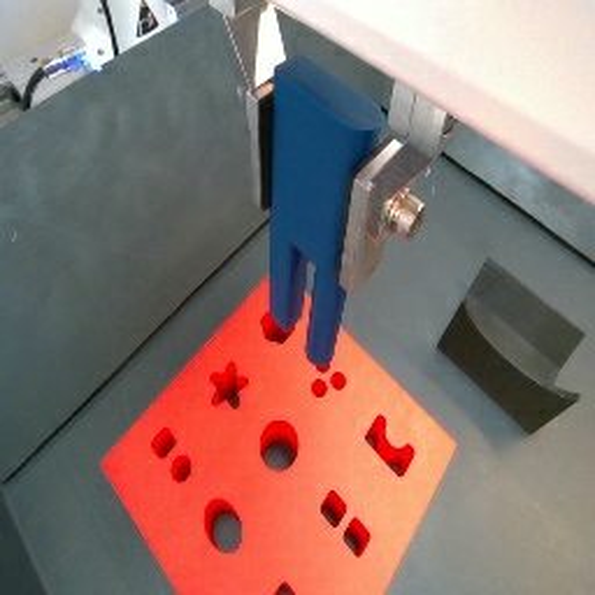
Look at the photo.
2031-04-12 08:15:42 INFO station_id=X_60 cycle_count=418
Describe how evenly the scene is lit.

The scene is fairly well lit overall, with a brighter, washed-out patch along the top right.

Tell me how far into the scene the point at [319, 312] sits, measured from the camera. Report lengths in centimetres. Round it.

17 centimeters

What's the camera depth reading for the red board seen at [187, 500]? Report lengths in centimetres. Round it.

31 centimeters

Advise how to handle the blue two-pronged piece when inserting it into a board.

Grip it firmly, align both prongs, and lower gently.

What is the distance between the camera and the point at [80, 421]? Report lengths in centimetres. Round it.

38 centimeters

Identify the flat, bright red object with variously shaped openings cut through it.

It is a shape-sorting board with holes for matching pieces.

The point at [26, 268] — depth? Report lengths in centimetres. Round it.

35 centimeters

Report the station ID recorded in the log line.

The station ID recorded is X_60.

